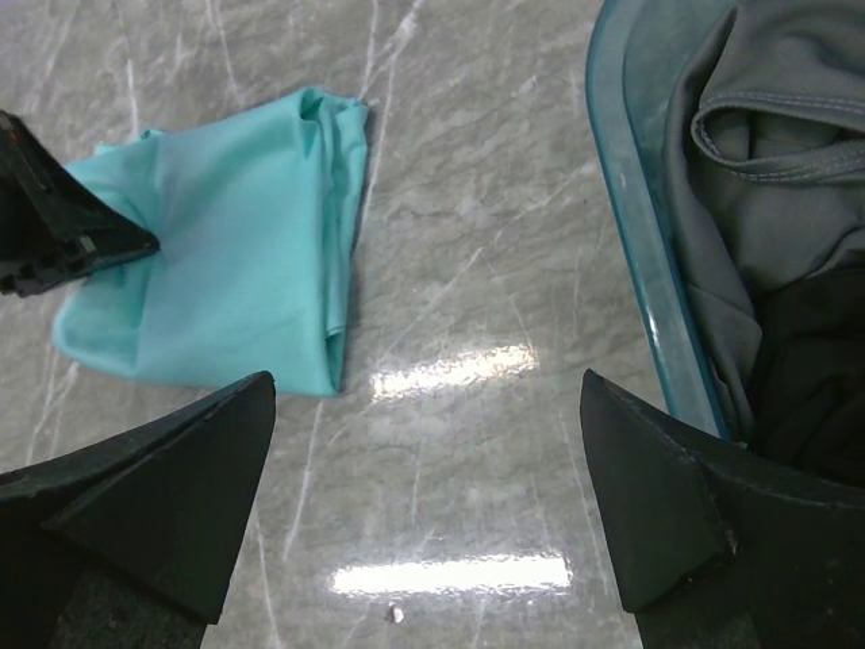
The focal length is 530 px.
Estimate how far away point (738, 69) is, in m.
0.198
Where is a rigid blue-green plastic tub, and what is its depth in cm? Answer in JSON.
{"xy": [644, 39], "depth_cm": 21.2}
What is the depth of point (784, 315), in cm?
18.7
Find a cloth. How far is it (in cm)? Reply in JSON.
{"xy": [248, 196], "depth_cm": 35.4}
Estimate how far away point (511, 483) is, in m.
0.276
